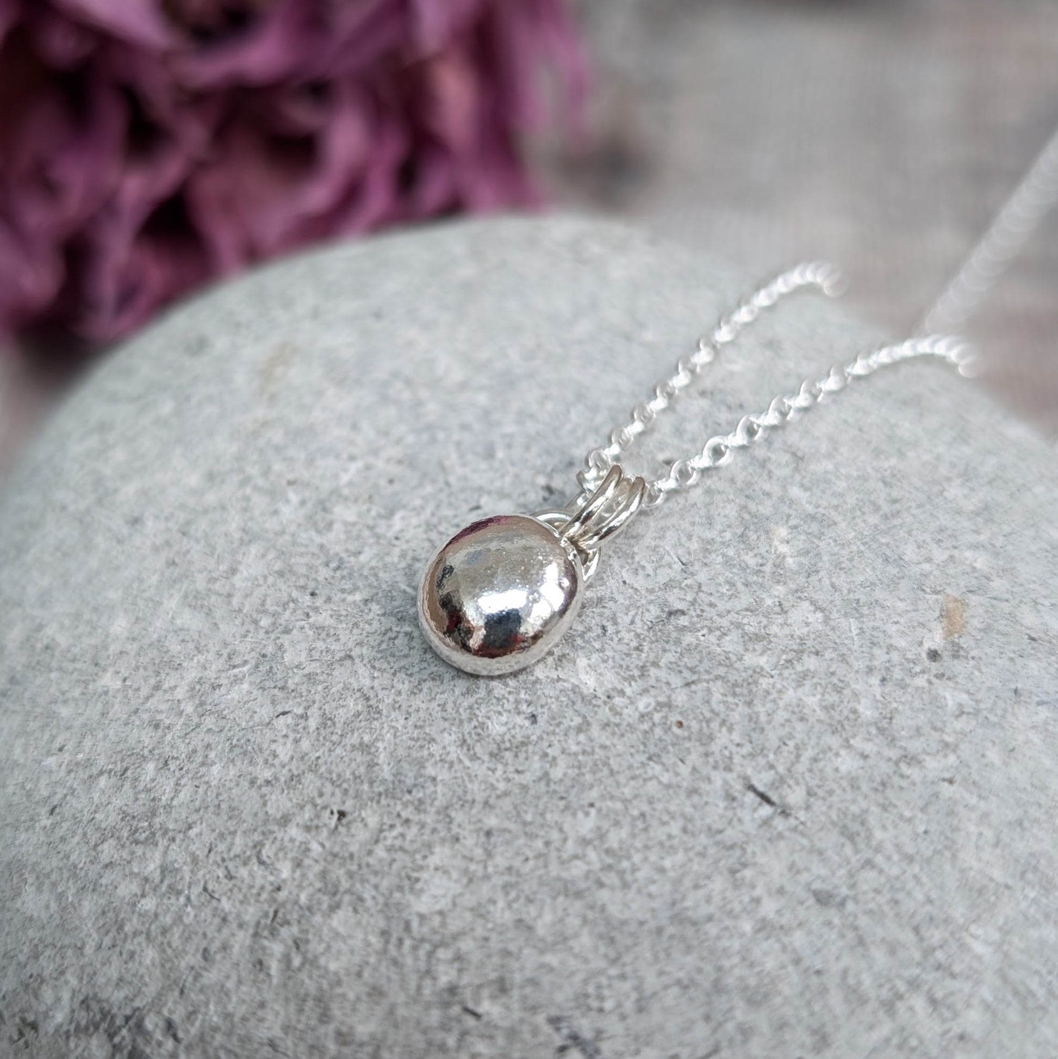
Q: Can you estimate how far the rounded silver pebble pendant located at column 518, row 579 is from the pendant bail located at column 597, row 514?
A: The distance is about 6mm.
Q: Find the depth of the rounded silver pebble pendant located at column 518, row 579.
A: It's roughly 74mm from the lens.
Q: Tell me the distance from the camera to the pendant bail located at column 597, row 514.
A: It's about 78mm away.
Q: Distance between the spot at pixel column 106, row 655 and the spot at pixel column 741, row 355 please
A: Estimated: 37mm.
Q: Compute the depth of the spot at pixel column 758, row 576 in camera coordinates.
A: Roughly 76mm from the viewpoint.
